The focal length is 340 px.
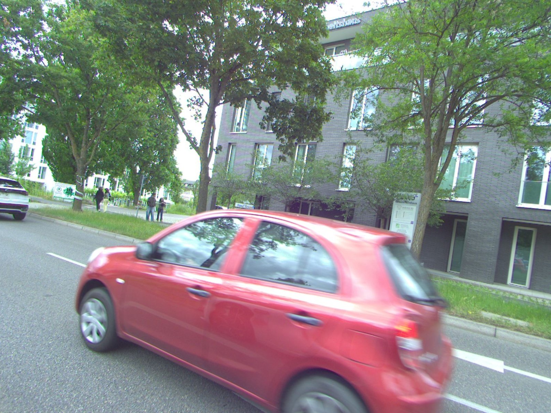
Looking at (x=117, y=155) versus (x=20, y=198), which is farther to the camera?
(x=117, y=155)

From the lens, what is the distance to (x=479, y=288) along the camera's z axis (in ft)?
8.15

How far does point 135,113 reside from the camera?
681 inches

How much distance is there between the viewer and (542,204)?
13914mm

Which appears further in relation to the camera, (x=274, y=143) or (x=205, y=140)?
(x=274, y=143)

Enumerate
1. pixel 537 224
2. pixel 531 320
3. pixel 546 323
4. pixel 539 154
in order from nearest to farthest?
pixel 546 323
pixel 531 320
pixel 539 154
pixel 537 224

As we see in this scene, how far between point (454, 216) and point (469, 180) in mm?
2126

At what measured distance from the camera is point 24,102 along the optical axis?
54.2 feet

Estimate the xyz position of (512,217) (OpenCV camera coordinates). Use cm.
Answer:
(1029, 45, 1431)

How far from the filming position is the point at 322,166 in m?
17.6

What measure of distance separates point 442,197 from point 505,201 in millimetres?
3524

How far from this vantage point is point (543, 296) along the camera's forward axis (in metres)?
13.0

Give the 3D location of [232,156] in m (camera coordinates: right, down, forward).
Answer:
(-3.27, -3.65, 26.23)

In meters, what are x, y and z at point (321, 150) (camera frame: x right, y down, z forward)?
(2.80, -3.28, 20.79)

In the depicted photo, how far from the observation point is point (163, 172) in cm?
3535

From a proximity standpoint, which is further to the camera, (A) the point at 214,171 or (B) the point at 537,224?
(A) the point at 214,171

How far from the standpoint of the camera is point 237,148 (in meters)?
25.4

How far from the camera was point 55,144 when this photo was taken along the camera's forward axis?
29313 mm

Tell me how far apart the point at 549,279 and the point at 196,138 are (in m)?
15.9

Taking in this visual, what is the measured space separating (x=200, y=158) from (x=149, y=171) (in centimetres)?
2543

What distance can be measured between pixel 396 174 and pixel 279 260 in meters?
11.6

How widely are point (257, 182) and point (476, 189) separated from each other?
10.9 m

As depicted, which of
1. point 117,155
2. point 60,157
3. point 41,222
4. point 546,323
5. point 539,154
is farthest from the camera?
point 117,155
